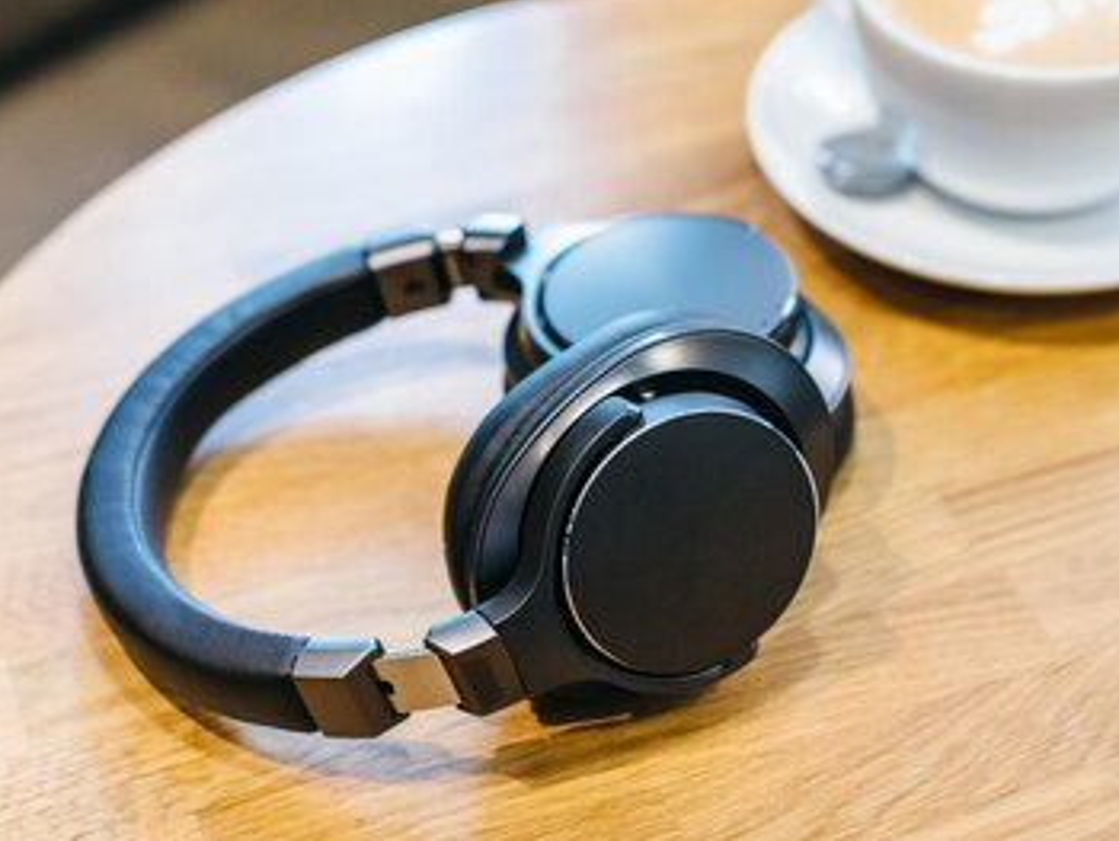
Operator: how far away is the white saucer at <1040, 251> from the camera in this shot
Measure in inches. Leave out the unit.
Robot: 34.0
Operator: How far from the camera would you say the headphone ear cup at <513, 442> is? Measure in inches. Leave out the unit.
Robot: 27.9
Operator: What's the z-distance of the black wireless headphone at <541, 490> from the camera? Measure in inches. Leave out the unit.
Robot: 27.8
